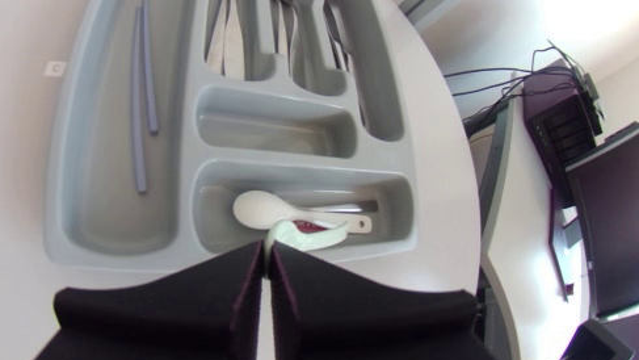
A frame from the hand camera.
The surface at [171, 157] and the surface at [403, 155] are 197 millimeters apart.
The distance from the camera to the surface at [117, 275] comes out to 156 millimeters.
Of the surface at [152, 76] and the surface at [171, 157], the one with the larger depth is the surface at [152, 76].
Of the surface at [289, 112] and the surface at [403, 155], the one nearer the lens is the surface at [289, 112].
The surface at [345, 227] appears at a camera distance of 243 millimeters.
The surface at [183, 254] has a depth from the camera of 156 millimeters.
